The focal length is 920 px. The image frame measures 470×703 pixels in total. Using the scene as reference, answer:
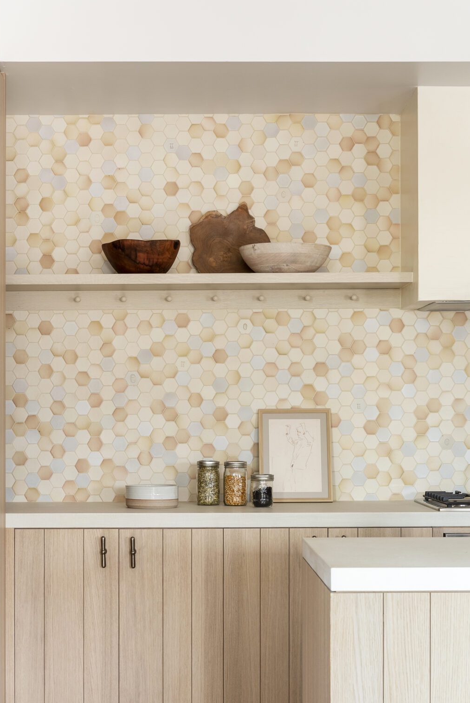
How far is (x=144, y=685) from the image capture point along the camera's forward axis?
317 centimetres

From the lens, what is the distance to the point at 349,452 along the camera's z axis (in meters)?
3.69

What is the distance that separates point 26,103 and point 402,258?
1.57m

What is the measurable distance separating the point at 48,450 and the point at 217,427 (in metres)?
0.69

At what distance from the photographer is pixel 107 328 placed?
3.71 m

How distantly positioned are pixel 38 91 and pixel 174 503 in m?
1.61

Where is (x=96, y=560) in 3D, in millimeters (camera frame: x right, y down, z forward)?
(-490, 739, 3205)

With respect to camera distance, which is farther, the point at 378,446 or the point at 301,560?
the point at 378,446

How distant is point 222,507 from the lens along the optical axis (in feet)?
11.2

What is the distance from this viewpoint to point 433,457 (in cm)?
370

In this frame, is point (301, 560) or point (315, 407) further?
point (315, 407)

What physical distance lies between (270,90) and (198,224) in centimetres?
57

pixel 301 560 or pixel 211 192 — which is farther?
pixel 211 192

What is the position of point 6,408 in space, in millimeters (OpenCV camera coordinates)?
(-910, 228, 3666)

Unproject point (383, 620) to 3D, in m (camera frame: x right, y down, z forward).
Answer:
(0.31, 0.57, 1.88)

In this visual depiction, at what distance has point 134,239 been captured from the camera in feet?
11.8

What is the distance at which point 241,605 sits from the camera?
3181 millimetres

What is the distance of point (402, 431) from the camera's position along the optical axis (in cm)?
370

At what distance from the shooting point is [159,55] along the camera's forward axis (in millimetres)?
3201

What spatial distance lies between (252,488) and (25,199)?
1.46m

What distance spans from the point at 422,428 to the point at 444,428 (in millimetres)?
87
